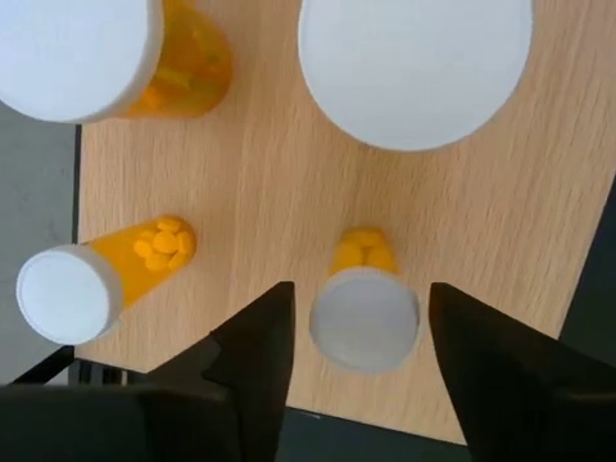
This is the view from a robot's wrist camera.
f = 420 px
**How far into the scene is the small orange bottle seen at x=366, y=315, counting from the camera, in centimetres? Reply in plain English.**
It's roughly 10.1 cm from the lens.

**How much further from the camera does point x=164, y=240 appear to be than the large white cap seen at x=415, y=64, in centimetres? Reply in plain English.**
That's about 6.7 cm.

**Find the distance between the small orange bottle seen at x=366, y=315 and point x=515, y=348. (in centimetres) Reply in plain English.**
Straight line: 3.9 cm.

**Which is the closer of the two, point x=552, y=368 or point x=100, y=222? Reply in plain English.**
Point x=552, y=368.

**From the camera, how far is point x=290, y=389, in centimetres? Reply in plain English.**
I'd estimate 18.0 cm.

**Depth estimate for point x=497, y=121, please. (in centimetres) Reply in plain English.**
14.3 cm from the camera.

**Checking: how far is point x=515, y=348 from my camera right now, in centimetres? Reply in plain English.**
Somewhere near 6.8 cm.

**Estimate, in the real 3D scene, the distance from point x=164, y=240 to the large white cap seen at x=415, y=64. (in centimetres) Reply in plain English.**
Around 10.6 cm.

